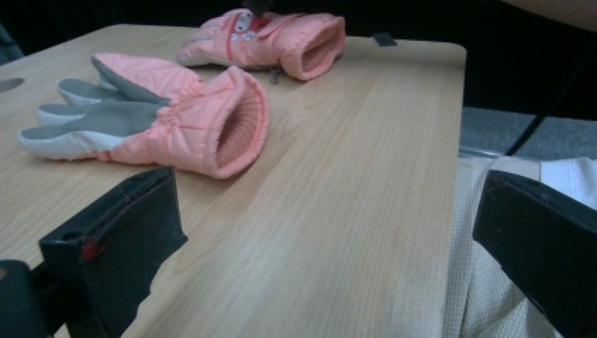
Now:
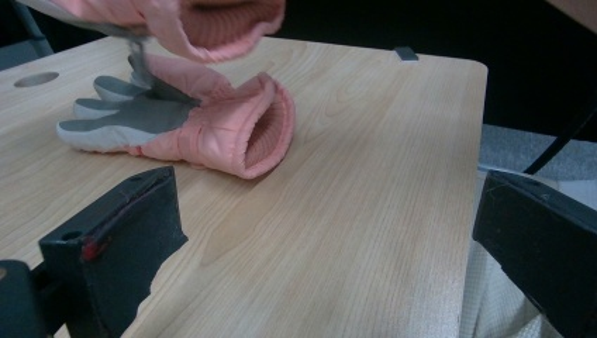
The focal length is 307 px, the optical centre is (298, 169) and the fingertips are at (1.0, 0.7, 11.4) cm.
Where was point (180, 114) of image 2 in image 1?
[149, 115]
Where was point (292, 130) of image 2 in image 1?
[267, 124]
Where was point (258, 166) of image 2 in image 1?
[232, 165]
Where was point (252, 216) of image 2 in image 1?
[228, 217]
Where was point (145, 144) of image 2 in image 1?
[114, 148]
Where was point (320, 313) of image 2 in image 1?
[300, 315]
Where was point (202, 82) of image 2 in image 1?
[170, 80]
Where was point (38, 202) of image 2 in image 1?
[0, 217]
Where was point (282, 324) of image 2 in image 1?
[260, 329]
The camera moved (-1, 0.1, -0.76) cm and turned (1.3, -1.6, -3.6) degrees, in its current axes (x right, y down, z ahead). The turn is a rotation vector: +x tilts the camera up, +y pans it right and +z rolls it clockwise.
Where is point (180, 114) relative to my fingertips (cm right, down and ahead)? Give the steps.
In image 1: (149, 115)
Lens distortion: small
Without the rotation = (149, 115) rotated by (-1.3, 1.6, 3.6) degrees = (163, 114)
Disparity in x = 163 - 180 = -17 px
Pixels from centre = 163 - 298 = -135 px
Depth = (focal length × move right - pixels from centre × move ahead) / disparity = (307 × (-1) - (-135) × (-0.76)) / (-17) = (-307 - 102.6) / (-17) = -409.6 / (-17) = 24.1 cm
Right of the camera = (x - centre x) × depth / focal length = (180 - 298) × 24.1 / 307 = -9.3 cm
Down from the camera = (y - centre y) × depth / focal length = (114 - 169) × 24.1 / 307 = -4.3 cm
From the fingertips = (right, down, depth) - fingertips = (-9.3, -4.3, 24.1) - (1.0, 0.7, 11.4) = (-10.3, -5.0, 12.7) cm
Between the fingers? no
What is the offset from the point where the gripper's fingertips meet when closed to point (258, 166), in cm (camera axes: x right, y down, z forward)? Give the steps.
In image 1: (232, 165)
Lens distortion: small
Without the rotation = (232, 165) rotated by (-1.3, 1.6, 3.6) degrees = (241, 168)
Disparity in x = 241 - 258 = -17 px
Pixels from centre = 241 - 298 = -57 px
Depth = (focal length × move right - pixels from centre × move ahead) / disparity = (307 × (-1) - (-57) × (-0.76)) / (-17) = (-307 - 43.32) / (-17) = -350.32 / (-17) = 20.6 cm
Right of the camera = (x - centre x) × depth / focal length = (258 - 298) × 20.6 / 307 = -2.7 cm
Down from the camera = (y - centre y) × depth / focal length = (166 - 169) × 20.6 / 307 = -0.2 cm
From the fingertips = (right, down, depth) - fingertips = (-2.7, -0.2, 20.6) - (1.0, 0.7, 11.4) = (-3.7, -0.9, 9.2) cm
Between the fingers? no
